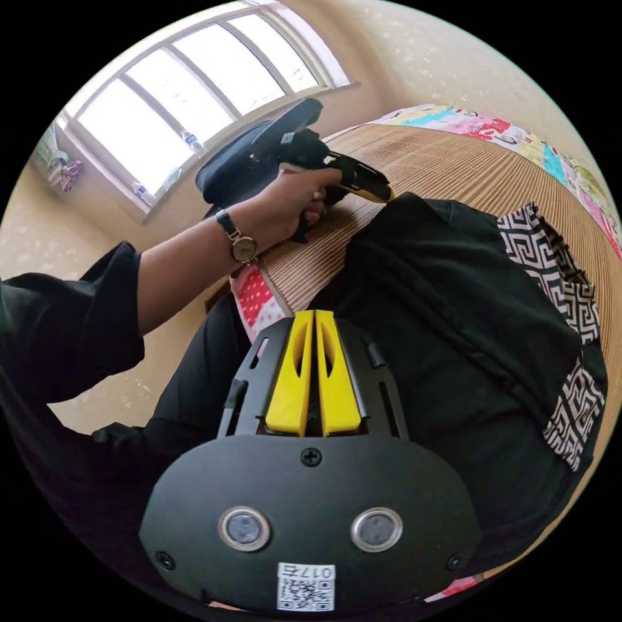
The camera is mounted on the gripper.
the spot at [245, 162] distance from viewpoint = 0.347 m
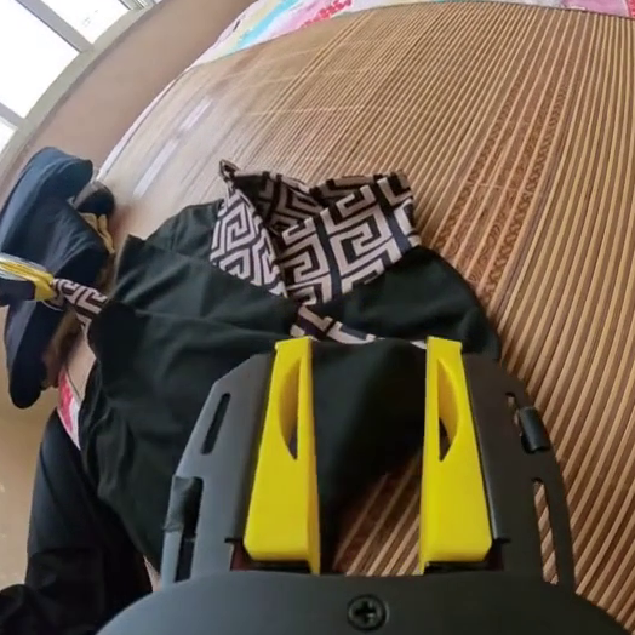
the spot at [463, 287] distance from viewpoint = 0.227 m
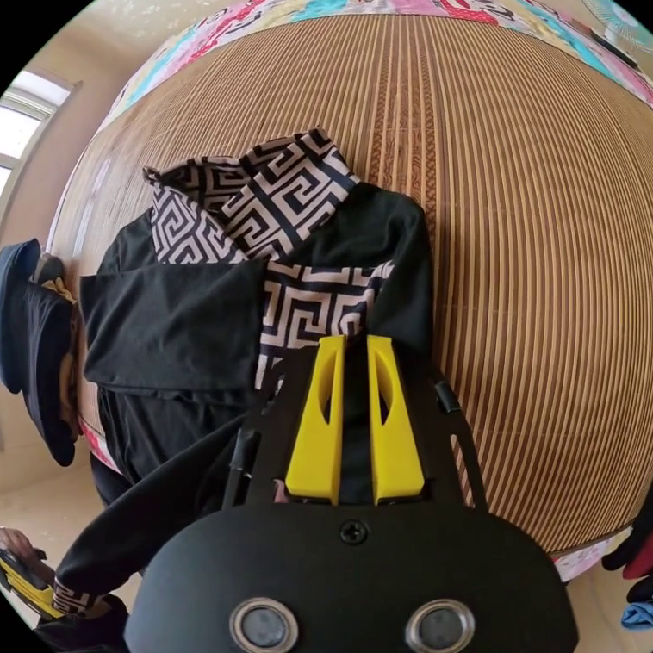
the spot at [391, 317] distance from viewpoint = 0.163 m
